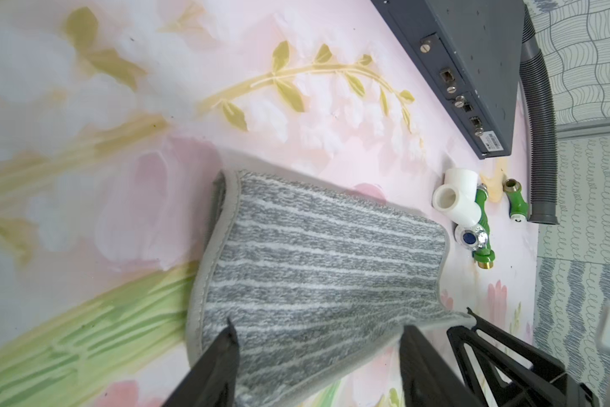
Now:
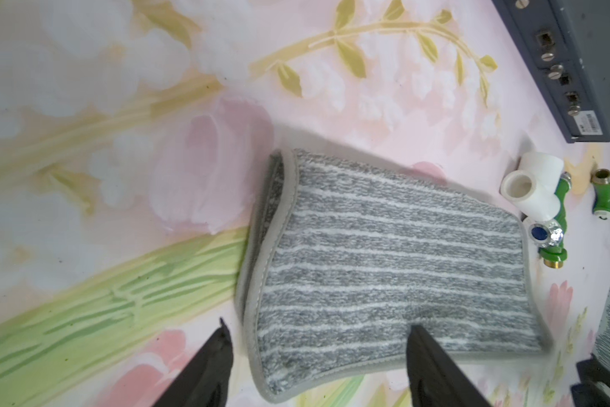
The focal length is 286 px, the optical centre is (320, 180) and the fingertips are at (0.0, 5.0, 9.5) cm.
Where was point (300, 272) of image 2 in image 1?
[244, 289]
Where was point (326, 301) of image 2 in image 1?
[272, 319]
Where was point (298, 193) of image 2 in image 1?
[240, 202]
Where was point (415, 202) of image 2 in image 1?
[353, 221]
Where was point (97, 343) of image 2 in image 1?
out of view
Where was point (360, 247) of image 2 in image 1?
[304, 264]
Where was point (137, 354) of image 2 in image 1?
out of view
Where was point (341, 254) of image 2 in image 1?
[285, 271]
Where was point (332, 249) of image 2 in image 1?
[276, 265]
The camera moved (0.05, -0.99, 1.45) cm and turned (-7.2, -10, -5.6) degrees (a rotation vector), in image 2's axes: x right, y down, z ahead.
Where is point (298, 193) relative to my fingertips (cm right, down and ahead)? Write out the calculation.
In image 1: (240, 202)
Lens distortion: small, but non-square pixels can throw off triangulation
Depth ≈ 15.1 cm
Right of the camera = (x - centre x) * depth / focal length = (298 - 320) * 15.1 / 286 = -1.2 cm
Down from the camera = (y - centre y) * depth / focal length = (193 - 180) * 15.1 / 286 = 0.7 cm
From the fingertips = (right, down, depth) - fingertips = (-1.2, 0.7, 15.1) - (0.0, 5.0, 9.5) = (-1.2, -4.3, 5.6) cm
Is that point where the fingertips would close? no
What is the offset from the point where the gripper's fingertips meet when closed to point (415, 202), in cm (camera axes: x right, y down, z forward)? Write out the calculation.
In image 1: (353, 221)
Lens distortion: small, but non-square pixels can throw off triangulation
Depth ≈ 21.2 cm
Right of the camera = (x - centre x) * depth / focal length = (415 - 320) * 21.2 / 286 = 7.0 cm
Down from the camera = (y - centre y) * depth / focal length = (202 - 180) * 21.2 / 286 = 1.6 cm
From the fingertips = (right, down, depth) - fingertips = (7.0, 1.6, 21.2) - (0.0, 5.0, 9.5) = (7.0, -3.4, 11.7) cm
Is that point where the fingertips would close? no
